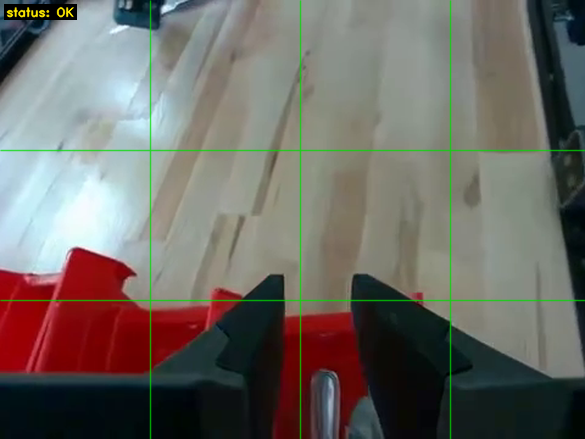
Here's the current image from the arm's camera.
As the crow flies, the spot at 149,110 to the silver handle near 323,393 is 38.8 cm.
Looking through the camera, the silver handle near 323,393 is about 25.4 cm away.
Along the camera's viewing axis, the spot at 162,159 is 42.9 cm out.
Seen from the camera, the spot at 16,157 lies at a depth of 49.5 cm.
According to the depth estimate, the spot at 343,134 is 38.7 cm from the camera.
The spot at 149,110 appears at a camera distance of 48.1 cm.
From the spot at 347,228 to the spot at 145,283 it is 18.4 cm.
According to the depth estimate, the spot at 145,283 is 34.7 cm from the camera.
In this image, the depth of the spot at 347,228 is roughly 33.1 cm.
